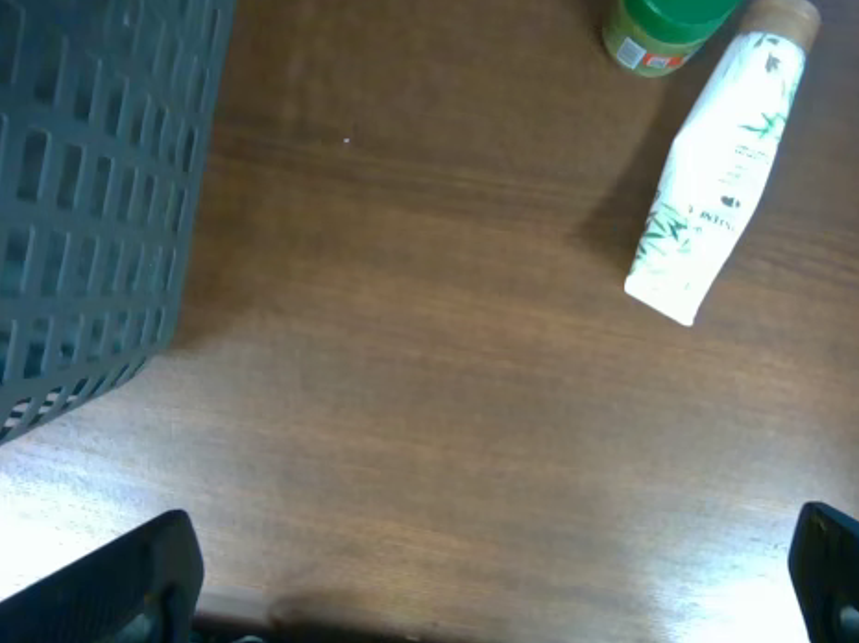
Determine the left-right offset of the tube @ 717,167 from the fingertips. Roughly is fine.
Roughly 14cm right.

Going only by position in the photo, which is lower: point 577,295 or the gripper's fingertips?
In the photo, the gripper's fingertips appear lower than point 577,295.

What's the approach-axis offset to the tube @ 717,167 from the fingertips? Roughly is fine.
Around 33cm to go.

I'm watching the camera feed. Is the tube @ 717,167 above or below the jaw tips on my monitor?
In the photo, the tube @ 717,167 is above the jaw tips.

